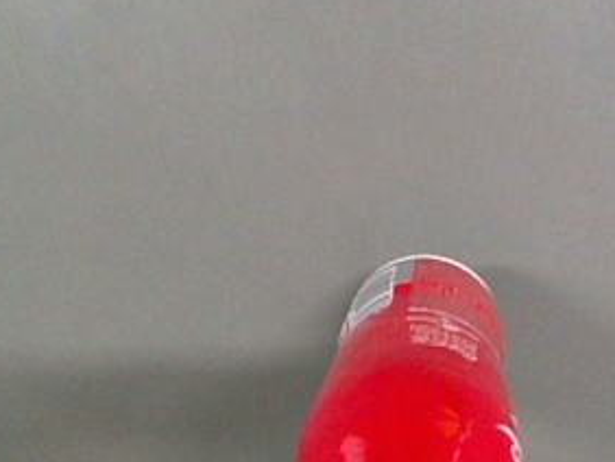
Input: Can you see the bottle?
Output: Yes
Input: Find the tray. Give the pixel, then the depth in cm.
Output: Tray not visible
